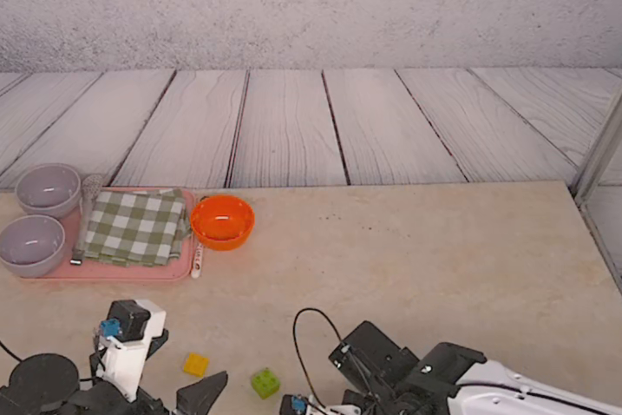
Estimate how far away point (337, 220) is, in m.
1.196
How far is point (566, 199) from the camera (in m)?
1.235
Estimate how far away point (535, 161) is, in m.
1.233
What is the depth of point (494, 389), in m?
0.573
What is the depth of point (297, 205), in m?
1.228
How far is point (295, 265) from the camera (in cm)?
112.8
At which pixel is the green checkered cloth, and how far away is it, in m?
(146, 227), 1.166 m
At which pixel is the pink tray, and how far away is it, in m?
(75, 266), 1.114 m
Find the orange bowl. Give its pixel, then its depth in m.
(225, 222), 1.144 m
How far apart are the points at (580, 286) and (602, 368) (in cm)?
15.7
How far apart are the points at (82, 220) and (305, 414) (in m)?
0.598
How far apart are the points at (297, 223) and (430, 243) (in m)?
0.237
